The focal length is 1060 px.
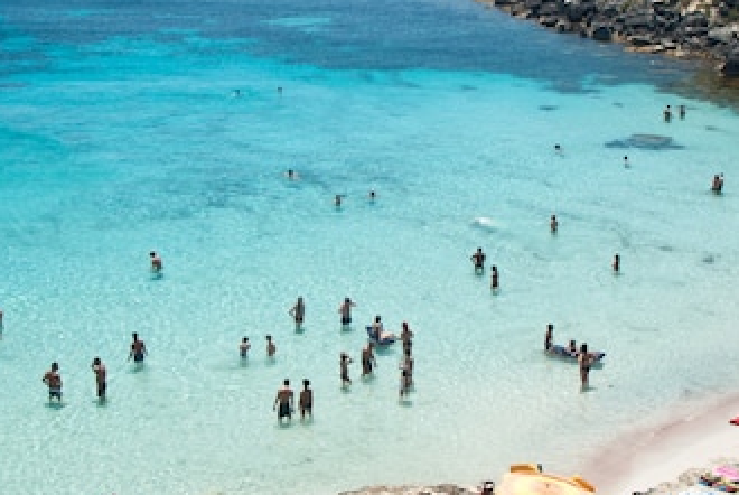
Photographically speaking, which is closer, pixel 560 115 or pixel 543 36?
pixel 560 115

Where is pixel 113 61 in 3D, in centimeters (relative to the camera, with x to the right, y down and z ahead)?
(-1444, -1048, 5991)

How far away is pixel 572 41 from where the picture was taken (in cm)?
6539

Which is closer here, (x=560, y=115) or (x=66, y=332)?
(x=66, y=332)

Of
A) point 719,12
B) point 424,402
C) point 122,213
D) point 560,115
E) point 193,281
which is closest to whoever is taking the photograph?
point 424,402

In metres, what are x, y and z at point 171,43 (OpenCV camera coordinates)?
(-12.24, -12.61, 65.63)

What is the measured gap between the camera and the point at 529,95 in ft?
168

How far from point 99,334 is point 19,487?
6.69 metres

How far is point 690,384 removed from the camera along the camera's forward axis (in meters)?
23.4

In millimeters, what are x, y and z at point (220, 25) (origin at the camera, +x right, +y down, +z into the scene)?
(-10214, -15229, 72809)

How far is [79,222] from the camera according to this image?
110ft

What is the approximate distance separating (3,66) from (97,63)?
4.95 meters

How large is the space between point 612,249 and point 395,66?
3006 centimetres

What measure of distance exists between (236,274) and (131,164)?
12.5 m

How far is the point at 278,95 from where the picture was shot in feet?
170

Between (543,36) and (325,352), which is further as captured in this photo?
(543,36)

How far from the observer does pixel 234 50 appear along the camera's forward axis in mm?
63533

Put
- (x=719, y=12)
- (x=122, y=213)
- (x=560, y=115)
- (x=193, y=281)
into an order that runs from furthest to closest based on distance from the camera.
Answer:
(x=719, y=12) → (x=560, y=115) → (x=122, y=213) → (x=193, y=281)

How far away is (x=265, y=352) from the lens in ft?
81.4

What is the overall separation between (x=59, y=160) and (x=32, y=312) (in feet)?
48.0

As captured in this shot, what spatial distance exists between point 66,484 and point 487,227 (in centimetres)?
1712

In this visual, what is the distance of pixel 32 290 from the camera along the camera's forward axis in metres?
28.3

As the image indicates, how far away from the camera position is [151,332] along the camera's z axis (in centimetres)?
2581
